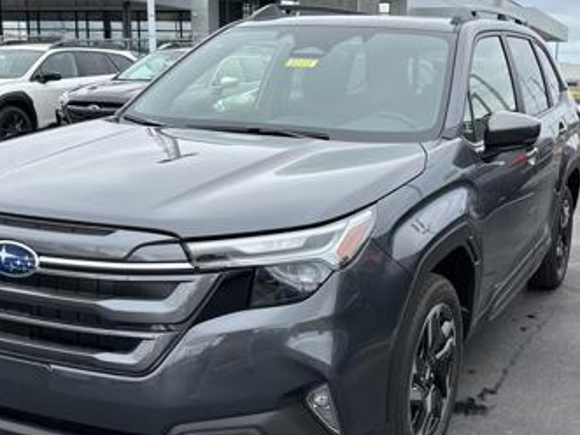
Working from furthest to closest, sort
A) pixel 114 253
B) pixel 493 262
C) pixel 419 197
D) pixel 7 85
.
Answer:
pixel 7 85 → pixel 493 262 → pixel 419 197 → pixel 114 253

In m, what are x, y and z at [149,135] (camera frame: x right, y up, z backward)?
(-0.59, 0.35, -3.72)

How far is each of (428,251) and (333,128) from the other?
86 centimetres

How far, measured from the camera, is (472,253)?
11.8 ft

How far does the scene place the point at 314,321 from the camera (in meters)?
2.56

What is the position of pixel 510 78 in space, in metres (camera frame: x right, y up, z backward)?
(1.27, 0.80, -4.74)

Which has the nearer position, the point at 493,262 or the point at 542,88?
the point at 493,262

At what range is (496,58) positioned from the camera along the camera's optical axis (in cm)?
458

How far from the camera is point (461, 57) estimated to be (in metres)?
4.00

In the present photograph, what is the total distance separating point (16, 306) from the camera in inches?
106

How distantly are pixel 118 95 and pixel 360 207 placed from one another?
345 inches

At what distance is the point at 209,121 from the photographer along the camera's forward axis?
393 cm

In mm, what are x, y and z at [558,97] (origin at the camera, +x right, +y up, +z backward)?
(1928, 868, -5911)

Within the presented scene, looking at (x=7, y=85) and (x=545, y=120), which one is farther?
(x=7, y=85)

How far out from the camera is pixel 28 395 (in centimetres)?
268

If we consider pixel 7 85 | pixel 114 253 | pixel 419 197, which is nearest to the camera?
pixel 114 253

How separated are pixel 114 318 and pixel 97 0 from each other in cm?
4337

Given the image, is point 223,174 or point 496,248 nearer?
point 223,174

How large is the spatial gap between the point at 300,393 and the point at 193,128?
1655mm

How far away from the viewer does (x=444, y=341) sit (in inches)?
135

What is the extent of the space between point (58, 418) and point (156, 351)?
1.35ft

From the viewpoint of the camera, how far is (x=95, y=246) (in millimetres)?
2585

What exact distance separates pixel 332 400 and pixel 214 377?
391 mm
